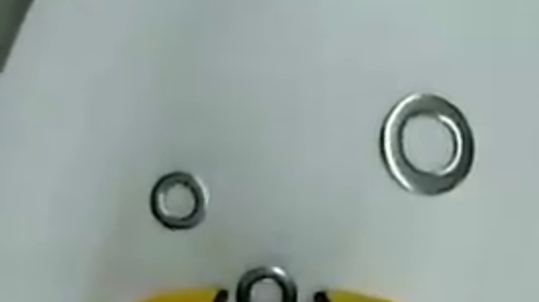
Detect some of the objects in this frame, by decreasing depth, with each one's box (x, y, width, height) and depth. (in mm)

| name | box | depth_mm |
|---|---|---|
| silver metal washer | [149, 171, 59, 58] | 131 |
| silver metal washer | [380, 94, 94, 100] | 130 |

